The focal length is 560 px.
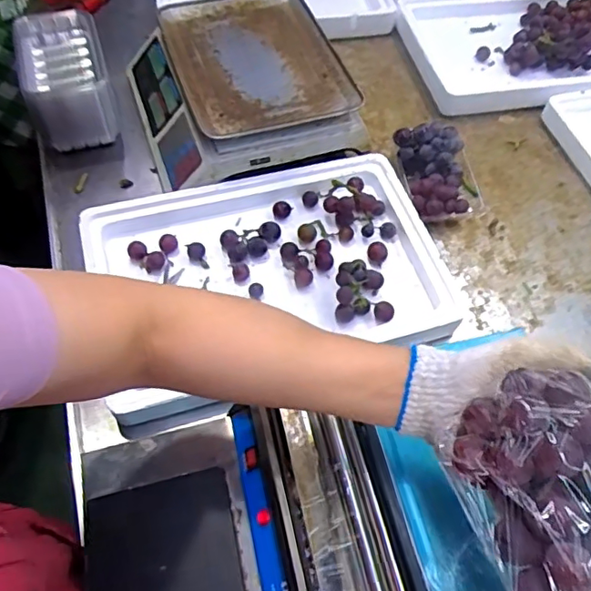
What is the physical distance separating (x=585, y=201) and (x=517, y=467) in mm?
719

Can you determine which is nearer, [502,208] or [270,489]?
[270,489]

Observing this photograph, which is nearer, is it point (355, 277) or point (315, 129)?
point (355, 277)

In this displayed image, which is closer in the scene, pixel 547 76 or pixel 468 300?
pixel 468 300

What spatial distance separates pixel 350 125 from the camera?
0.814 meters

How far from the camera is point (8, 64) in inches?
46.01

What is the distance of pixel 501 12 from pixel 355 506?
110.6cm

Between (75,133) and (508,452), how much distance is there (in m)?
0.810

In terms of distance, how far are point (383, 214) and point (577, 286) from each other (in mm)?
295

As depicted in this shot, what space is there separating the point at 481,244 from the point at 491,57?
45.6 cm

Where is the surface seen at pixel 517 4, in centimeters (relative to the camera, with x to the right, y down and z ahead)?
(46.6, -61.1, 115.9)

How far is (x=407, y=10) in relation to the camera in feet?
3.669

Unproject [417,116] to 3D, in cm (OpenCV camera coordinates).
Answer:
(22.1, -32.5, 100.2)

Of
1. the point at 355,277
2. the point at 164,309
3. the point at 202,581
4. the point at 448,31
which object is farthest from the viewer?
the point at 448,31

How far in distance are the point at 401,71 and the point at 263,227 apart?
0.507 meters

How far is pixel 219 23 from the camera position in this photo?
0.970 meters

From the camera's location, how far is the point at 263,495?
0.495 metres

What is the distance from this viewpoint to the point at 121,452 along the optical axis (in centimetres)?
54.7

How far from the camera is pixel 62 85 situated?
82.8 centimetres

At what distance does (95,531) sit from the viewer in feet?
1.594

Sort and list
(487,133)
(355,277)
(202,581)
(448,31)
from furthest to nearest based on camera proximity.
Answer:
1. (448,31)
2. (487,133)
3. (355,277)
4. (202,581)

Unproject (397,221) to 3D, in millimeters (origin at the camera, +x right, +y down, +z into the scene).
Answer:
(156, -113, 847)

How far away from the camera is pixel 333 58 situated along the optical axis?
890 millimetres
